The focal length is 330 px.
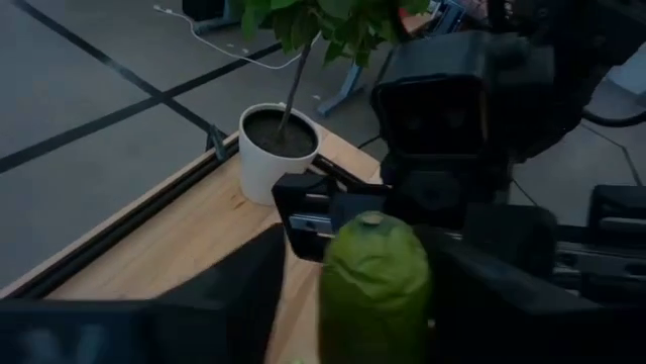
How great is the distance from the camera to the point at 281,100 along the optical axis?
2.340m

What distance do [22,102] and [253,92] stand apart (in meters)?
1.237

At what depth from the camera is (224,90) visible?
7.223 ft

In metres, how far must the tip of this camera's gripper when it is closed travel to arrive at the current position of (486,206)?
0.060

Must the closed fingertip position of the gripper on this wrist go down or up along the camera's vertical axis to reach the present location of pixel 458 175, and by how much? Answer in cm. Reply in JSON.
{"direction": "up", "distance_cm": 2.4}

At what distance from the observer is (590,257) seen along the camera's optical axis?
130mm

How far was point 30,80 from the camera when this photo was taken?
168.0 cm

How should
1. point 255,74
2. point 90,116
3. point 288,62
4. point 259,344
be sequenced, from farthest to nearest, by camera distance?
point 288,62 > point 255,74 > point 90,116 > point 259,344

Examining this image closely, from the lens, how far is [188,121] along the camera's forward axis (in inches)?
73.59

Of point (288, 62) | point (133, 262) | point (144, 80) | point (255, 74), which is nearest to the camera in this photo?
point (133, 262)

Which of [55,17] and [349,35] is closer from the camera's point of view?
[349,35]

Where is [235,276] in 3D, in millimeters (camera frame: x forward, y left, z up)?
(69, 19, -19)

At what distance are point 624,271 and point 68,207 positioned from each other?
5.336 ft

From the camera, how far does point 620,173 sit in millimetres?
3248

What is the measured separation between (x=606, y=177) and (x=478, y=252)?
13.025 feet

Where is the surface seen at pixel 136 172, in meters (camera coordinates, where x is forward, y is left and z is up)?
(1.518, 0.881, 0.061)

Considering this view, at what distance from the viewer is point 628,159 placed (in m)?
3.461

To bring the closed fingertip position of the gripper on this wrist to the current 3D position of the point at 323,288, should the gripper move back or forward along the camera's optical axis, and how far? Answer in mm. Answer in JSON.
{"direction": "back", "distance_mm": 28}

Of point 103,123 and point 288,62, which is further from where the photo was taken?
point 288,62

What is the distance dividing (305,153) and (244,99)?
1.829 metres

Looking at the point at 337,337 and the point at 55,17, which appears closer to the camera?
the point at 337,337

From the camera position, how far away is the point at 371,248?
7.6 centimetres

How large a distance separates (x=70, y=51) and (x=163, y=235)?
213.3 cm

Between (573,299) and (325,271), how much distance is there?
0.051 m

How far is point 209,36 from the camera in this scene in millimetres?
2628

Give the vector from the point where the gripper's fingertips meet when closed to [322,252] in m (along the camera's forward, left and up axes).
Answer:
(0.094, 0.012, -0.022)

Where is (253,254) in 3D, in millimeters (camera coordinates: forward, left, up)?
(81, 18, -17)
